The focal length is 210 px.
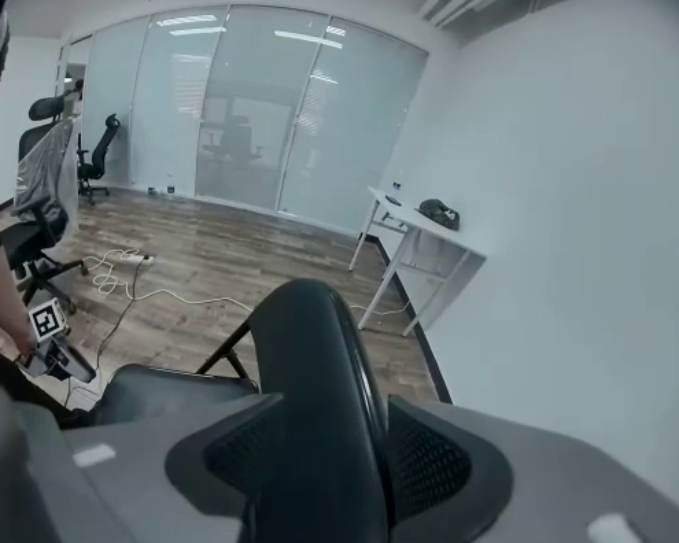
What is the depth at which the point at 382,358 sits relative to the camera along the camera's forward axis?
48.04 inches

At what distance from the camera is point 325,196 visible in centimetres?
253.9

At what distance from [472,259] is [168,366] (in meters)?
1.78

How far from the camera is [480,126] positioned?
49.91 inches

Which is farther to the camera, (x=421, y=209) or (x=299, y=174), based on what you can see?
(x=299, y=174)

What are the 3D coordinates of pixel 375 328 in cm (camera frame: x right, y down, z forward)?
(25.6, 40.3, 143.0)

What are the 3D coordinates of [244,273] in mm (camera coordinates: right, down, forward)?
(-707, 7, 1467)

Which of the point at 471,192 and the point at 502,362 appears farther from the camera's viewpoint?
the point at 471,192

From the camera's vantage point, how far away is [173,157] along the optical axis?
6.589 feet

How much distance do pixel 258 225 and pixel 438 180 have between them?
1862 millimetres

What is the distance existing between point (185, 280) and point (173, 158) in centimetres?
198.9

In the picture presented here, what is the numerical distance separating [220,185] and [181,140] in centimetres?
76.5

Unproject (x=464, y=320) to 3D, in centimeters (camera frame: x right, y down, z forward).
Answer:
(75.9, 28.2, 113.1)

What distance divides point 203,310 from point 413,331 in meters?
1.49

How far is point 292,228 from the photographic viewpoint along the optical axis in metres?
2.41

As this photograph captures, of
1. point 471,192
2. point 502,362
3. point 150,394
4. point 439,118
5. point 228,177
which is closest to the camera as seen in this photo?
point 150,394

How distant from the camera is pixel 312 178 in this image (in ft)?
7.90

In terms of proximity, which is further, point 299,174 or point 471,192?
point 299,174

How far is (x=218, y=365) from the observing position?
845mm

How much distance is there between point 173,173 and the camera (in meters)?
2.11

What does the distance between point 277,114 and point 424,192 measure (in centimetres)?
177.2

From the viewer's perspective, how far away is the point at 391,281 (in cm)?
208.7

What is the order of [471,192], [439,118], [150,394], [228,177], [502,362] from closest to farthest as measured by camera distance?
1. [150,394]
2. [502,362]
3. [471,192]
4. [439,118]
5. [228,177]
